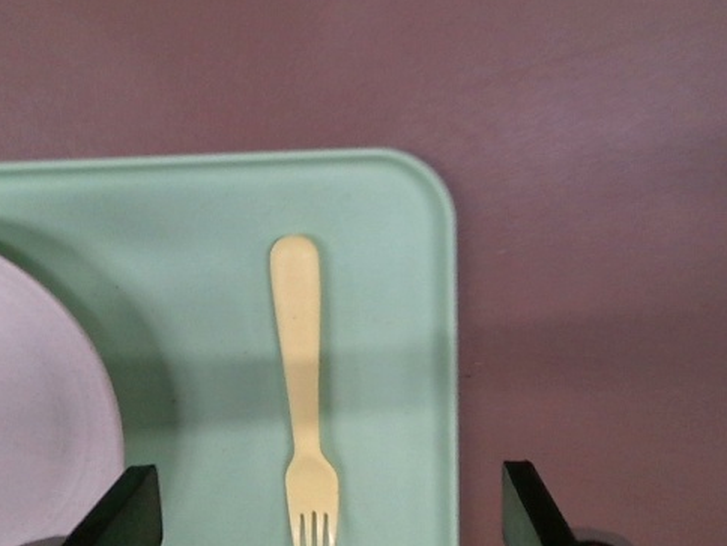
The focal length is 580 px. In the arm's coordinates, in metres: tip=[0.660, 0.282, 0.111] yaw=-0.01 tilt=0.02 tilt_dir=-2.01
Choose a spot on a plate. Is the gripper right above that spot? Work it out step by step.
Plate: pixel (3, 433)
Where the gripper would land: (347, 356)
Offset right in the picture ≈ -0.161 m
Offset up in the picture ≈ -0.035 m
Picture right, in the arm's axes = (cos(yaw), sin(yaw)) = (cos(-0.01), sin(-0.01)) = (1.000, -0.010)
Picture up, in the arm's axes = (-sin(yaw), cos(yaw)) = (0.010, 1.000)
Move = offset right * picture right + offset up * picture up = -0.161 * (1.000, -0.010) + (-0.035) * (0.010, 1.000) = (-0.161, -0.033) m
Goal = tip + move = (0.660, 0.282) + (-0.161, -0.033) = (0.499, 0.249) m
Distance to move = sqrt((-0.161)^2 + (-0.033)^2) = 0.164 m
Lined up (within 0.02 m)? 0.164 >= 0.02, so no
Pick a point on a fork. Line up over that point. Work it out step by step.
Fork: pixel (295, 257)
Where the gripper would land: (347, 356)
Offset right in the picture ≈ -0.022 m
Offset up in the picture ≈ 0.047 m
Picture right, in the arm's axes = (cos(yaw), sin(yaw)) = (cos(-0.01), sin(-0.01)) = (1.000, -0.010)
Picture up, in the arm's axes = (-sin(yaw), cos(yaw)) = (0.010, 1.000)
Move = offset right * picture right + offset up * picture up = -0.022 * (1.000, -0.010) + 0.047 * (0.010, 1.000) = (-0.022, 0.047) m
Goal = tip + move = (0.660, 0.282) + (-0.022, 0.047) = (0.638, 0.329) m
Distance to move = sqrt((-0.022)^2 + 0.047^2) = 0.052 m
Lined up before moving (within 0.02 m)? 0.052 >= 0.02, so no
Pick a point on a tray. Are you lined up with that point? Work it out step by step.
Tray: pixel (150, 248)
Where the gripper would land: (347, 356)
Offset right in the picture ≈ -0.088 m
Offset up in the picture ≈ 0.051 m
Picture right, in the arm's axes = (cos(yaw), sin(yaw)) = (cos(-0.01), sin(-0.01)) = (1.000, -0.010)
Picture up, in the arm's axes = (-sin(yaw), cos(yaw)) = (0.010, 1.000)
Move = offset right * picture right + offset up * picture up = -0.088 * (1.000, -0.010) + 0.051 * (0.010, 1.000) = (-0.087, 0.052) m
Goal = tip + move = (0.660, 0.282) + (-0.087, 0.052) = (0.573, 0.334) m
Distance to move = sqrt((-0.087)^2 + 0.052^2) = 0.101 m
Lined up (within 0.02 m)? 0.101 >= 0.02, so no
